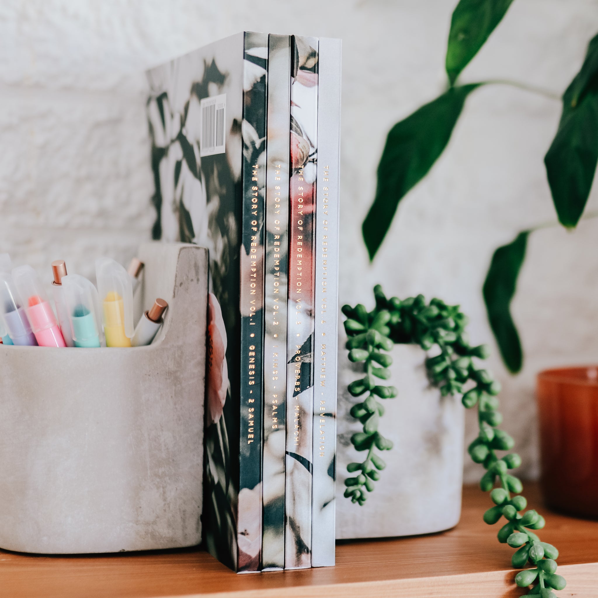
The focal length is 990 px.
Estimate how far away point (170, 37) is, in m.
0.543
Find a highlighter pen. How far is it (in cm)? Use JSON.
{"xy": [115, 302], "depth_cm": 44.5}
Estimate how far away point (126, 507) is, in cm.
43.8
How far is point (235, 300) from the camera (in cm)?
42.3
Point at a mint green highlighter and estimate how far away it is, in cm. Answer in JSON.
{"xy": [83, 311], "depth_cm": 44.1}
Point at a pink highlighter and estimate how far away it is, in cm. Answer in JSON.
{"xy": [38, 307], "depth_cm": 43.9}
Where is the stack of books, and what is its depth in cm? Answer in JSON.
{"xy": [260, 278], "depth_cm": 42.2}
